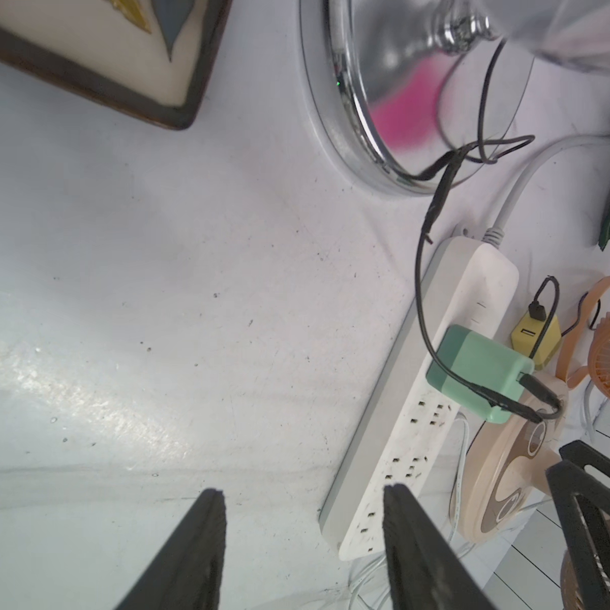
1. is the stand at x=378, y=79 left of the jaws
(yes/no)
No.
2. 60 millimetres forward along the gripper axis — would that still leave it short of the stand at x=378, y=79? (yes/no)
Yes.
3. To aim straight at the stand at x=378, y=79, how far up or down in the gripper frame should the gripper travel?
Up by 103 millimetres.
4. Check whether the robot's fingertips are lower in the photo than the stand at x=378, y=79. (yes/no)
Yes.
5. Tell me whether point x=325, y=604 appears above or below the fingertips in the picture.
Below.
